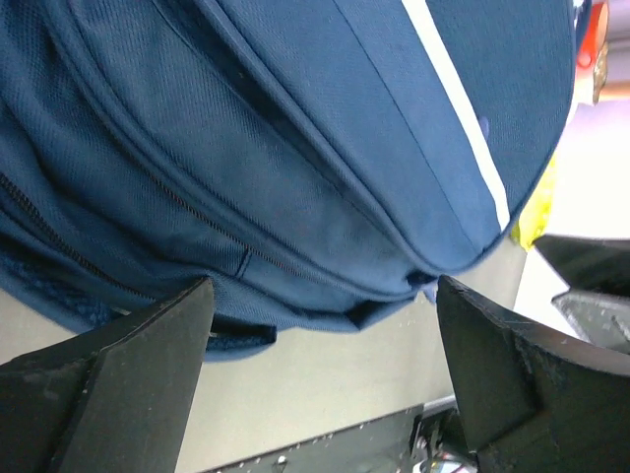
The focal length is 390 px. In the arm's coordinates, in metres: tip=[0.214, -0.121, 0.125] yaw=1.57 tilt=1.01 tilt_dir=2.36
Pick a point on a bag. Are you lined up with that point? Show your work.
Bag: at (289, 153)
Spot straight below the gripper: (288, 275)
Gap right in the picture ~ -0.014 m
Gap up in the picture ~ 0.050 m
Picture right, in the arm's axes = (cos(yaw), sin(yaw)) = (cos(1.57), sin(1.57)) = (0.001, 1.000)
Picture up, in the arm's axes = (-sin(yaw), cos(yaw)) = (-1.000, 0.001)
Move = gap right * picture right + gap up * picture up = -0.014 * (0.001, 1.000) + 0.050 * (-1.000, 0.001) = (-0.050, -0.014) m
New position = tip + move = (0.214, -0.121) + (-0.050, -0.014) = (0.164, -0.135) m
Distance to move = sqrt((-0.050)**2 + (-0.014)**2) = 0.052 m
Lined up (within 0.02 m)? 0.052 >= 0.02, so no
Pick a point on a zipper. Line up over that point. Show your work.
Zipper: at (16, 194)
Spot straight below the gripper: (288, 275)
Gap right in the picture ~ -0.083 m
Gap up in the picture ~ 0.040 m
Picture right, in the arm's axes = (cos(yaw), sin(yaw)) = (cos(1.57), sin(1.57)) = (0.001, 1.000)
Picture up, in the arm's axes = (-sin(yaw), cos(yaw)) = (-1.000, 0.001)
Move = gap right * picture right + gap up * picture up = -0.083 * (0.001, 1.000) + 0.040 * (-1.000, 0.001) = (-0.040, -0.083) m
New position = tip + move = (0.214, -0.121) + (-0.040, -0.083) = (0.174, -0.204) m
Distance to move = sqrt((-0.040)**2 + (-0.083)**2) = 0.092 m
Lined up before moving (within 0.02 m)? 0.092 >= 0.02, so no
